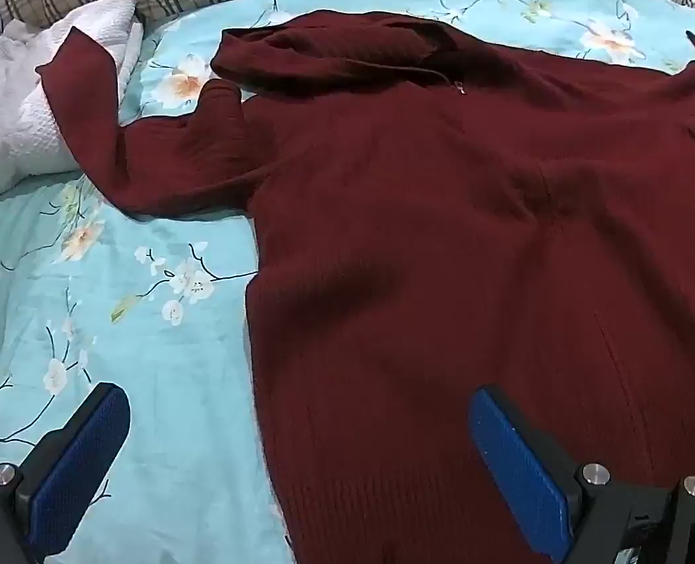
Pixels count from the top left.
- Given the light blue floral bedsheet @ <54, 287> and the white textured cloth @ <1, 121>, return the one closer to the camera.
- I'd say the light blue floral bedsheet.
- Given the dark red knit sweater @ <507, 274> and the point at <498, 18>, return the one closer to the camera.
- I'd say the dark red knit sweater @ <507, 274>.
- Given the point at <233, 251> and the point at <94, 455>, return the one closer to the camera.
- I'd say the point at <94, 455>.
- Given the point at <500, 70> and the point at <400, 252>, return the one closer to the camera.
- I'd say the point at <400, 252>.
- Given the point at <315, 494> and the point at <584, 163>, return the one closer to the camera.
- I'd say the point at <315, 494>.
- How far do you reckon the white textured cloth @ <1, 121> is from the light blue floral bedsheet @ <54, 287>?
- About 254 mm, straight-line.
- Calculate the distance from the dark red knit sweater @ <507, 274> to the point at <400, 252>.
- About 71 mm apart.
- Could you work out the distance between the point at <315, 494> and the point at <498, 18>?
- Roughly 582 mm in a straight line.
